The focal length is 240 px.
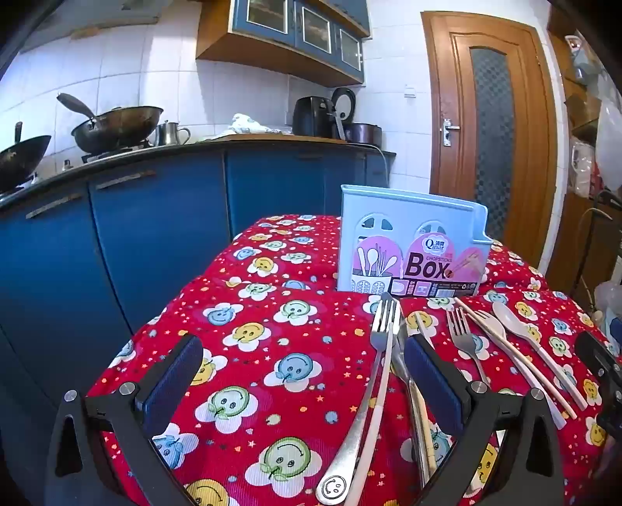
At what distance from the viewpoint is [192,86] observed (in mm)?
805

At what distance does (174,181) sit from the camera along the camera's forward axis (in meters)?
0.506

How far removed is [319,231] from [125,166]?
0.466m

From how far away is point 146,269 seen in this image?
1.678ft

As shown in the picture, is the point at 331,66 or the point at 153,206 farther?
the point at 331,66

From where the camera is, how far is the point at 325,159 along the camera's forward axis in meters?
0.925

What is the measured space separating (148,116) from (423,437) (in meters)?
0.873

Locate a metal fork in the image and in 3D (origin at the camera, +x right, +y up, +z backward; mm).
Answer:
(464, 338), at (146, -66, -178)

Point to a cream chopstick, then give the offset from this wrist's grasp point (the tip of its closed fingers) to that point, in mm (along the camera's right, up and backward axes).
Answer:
[379, 404], offset (47, -53, 1)

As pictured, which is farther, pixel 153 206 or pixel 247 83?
pixel 247 83

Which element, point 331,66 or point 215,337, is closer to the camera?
point 215,337

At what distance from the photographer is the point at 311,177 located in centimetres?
89.9

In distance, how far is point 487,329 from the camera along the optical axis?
0.570 ft

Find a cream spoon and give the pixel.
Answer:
(517,323)

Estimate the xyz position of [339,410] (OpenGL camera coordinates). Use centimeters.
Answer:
(2.2, -9.2, -13.3)

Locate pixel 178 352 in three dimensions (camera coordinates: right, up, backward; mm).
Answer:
(-53, -36, -85)

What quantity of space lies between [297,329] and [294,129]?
1275mm

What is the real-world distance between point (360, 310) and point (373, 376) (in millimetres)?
83

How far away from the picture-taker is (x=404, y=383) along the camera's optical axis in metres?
0.148

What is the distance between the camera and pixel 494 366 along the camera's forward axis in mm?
141
